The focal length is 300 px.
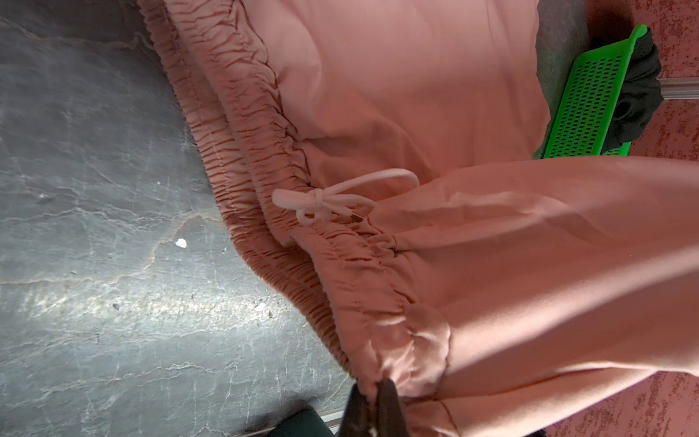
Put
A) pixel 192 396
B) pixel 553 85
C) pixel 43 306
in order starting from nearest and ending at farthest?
1. pixel 43 306
2. pixel 192 396
3. pixel 553 85

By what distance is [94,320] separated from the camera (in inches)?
7.27

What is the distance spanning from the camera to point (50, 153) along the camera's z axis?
0.160 metres

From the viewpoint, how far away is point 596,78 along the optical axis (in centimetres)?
51.6

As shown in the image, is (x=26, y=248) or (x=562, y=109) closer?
(x=26, y=248)

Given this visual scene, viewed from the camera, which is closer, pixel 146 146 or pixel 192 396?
pixel 146 146

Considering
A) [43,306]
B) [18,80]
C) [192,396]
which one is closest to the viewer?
[18,80]

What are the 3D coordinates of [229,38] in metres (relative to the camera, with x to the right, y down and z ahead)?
(-0.065, -0.092, 0.172)

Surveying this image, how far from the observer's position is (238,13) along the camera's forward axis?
6.94 inches

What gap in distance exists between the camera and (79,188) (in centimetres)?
16.9

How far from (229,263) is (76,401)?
11.0cm

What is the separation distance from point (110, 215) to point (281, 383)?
19.5cm

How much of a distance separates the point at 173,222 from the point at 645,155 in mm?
961

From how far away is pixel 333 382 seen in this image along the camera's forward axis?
33.1 centimetres

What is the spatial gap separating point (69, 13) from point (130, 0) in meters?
0.027

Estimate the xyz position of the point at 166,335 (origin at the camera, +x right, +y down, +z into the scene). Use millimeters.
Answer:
(-124, 75, 211)

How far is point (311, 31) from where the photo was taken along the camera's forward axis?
0.204m

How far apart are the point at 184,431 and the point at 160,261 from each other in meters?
0.132

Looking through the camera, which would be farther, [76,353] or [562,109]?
[562,109]

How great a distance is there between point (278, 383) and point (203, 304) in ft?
0.366

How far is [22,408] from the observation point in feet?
0.568

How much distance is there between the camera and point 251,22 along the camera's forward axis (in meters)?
0.181

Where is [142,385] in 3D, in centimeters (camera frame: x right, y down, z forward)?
(-13.8, 10.5, 20.8)
